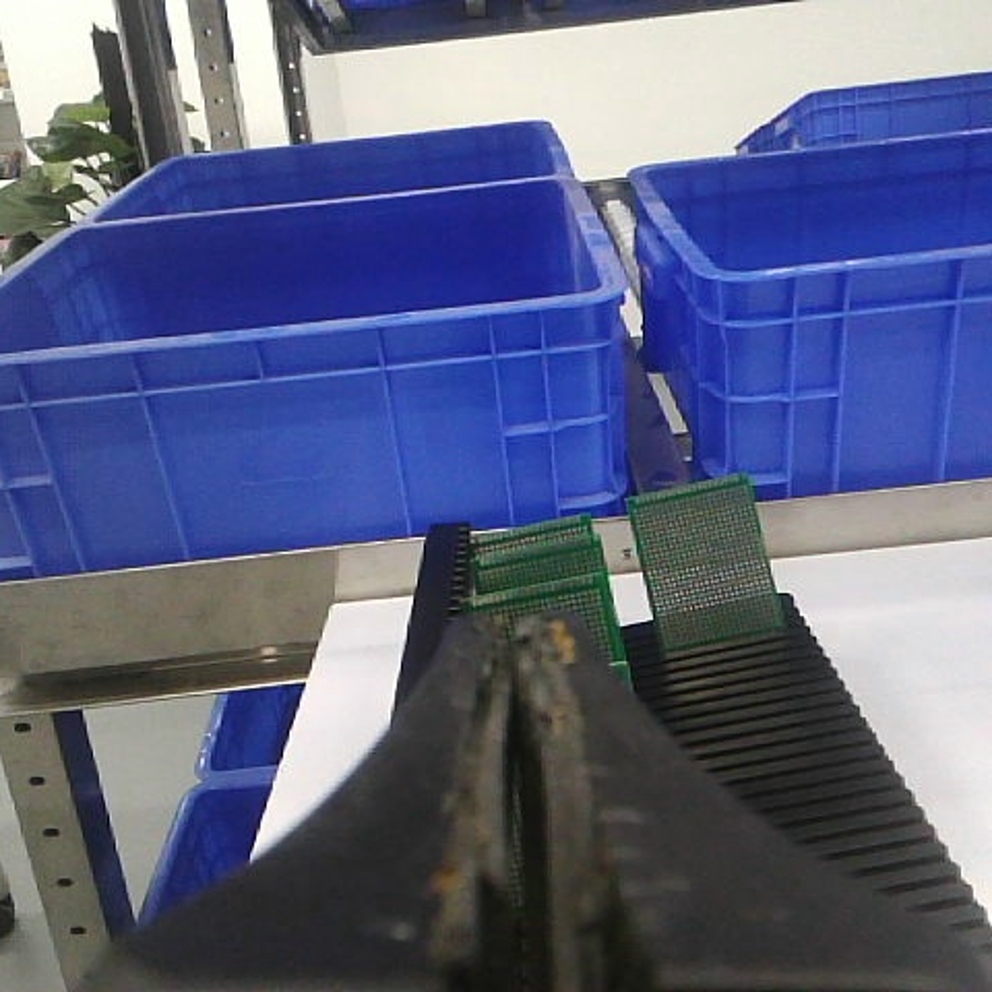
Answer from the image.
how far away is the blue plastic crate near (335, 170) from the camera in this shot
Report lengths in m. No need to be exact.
1.11

